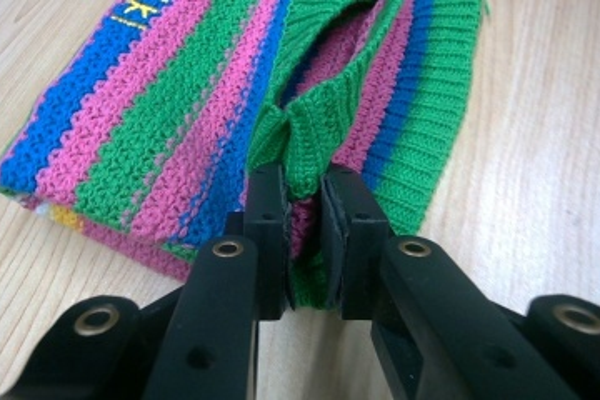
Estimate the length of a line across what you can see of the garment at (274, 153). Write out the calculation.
True span: about 13.2 cm
Endpoints: (4, 153), (447, 153)
Span in the image = 447 - 4 = 443 px
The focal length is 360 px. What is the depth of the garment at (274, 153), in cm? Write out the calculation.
Depth = focal length * true span / span in the image = 360 * 13.2 / 443 = 10.7 cm
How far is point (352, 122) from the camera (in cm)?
10.8
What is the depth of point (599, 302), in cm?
8.9
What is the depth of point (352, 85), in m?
0.102
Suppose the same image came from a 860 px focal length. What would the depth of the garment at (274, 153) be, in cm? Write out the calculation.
Depth = focal length * true span / span in the image = 860 * 13.2 / 443 = 25.6 cm
